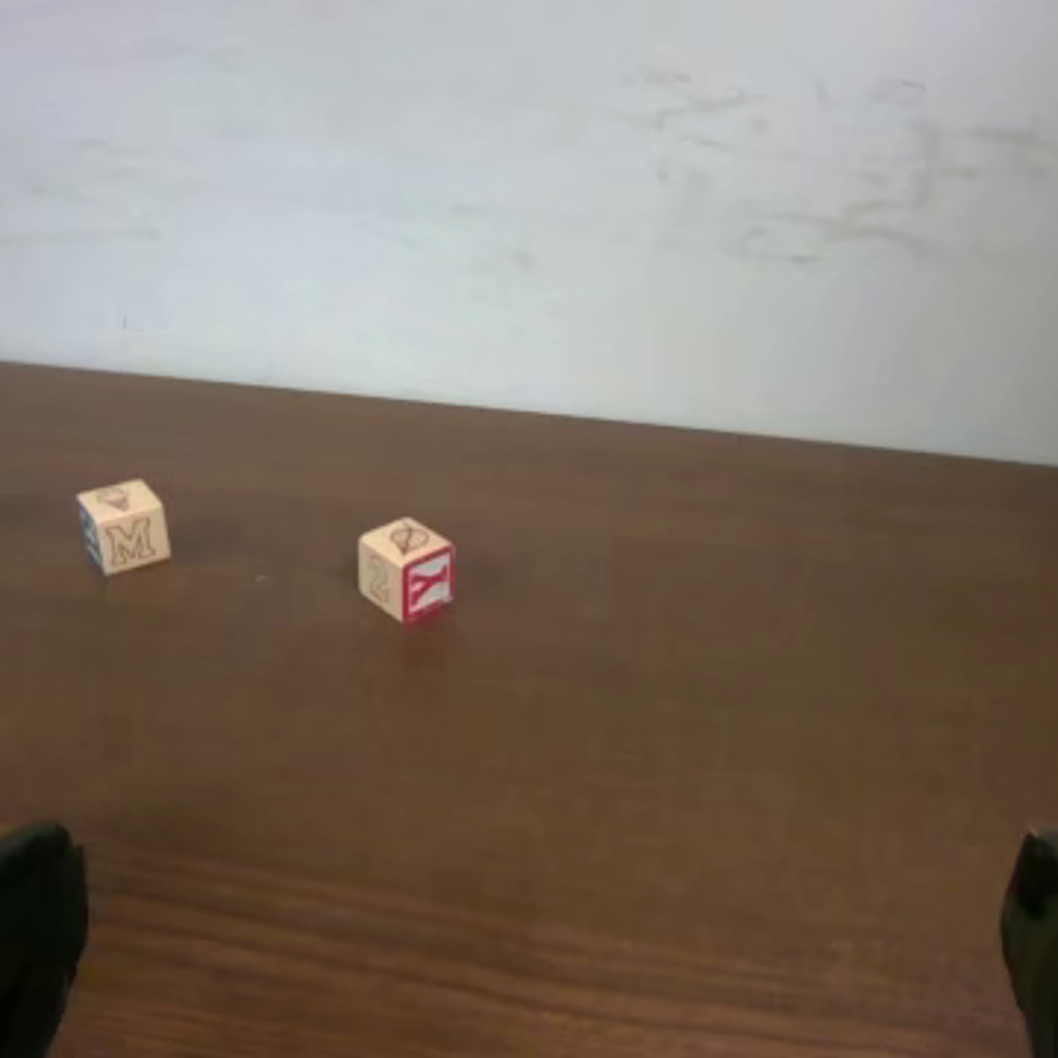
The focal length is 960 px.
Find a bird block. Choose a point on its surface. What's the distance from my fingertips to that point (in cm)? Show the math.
Where the fingertips would meet: at (539, 876), depth: about 9.5 cm
Bird block: at (409, 556), depth: about 40.8 cm
Forward = object depth - fingertip depth = 40.8 - 9.5 = 31.3 cm
Right of the fingertips: about -5.6 cm
Down from the fingertips: about -2.2 cm
Straight-line distance = sqrt(forward^2 + right^2 + down^2) = sqrt(31.3^2 + (-5.6)^2 + (-2.2)^2) = 31.9 cm
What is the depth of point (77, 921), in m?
0.095
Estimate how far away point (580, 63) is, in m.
0.533
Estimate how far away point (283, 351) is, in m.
0.637
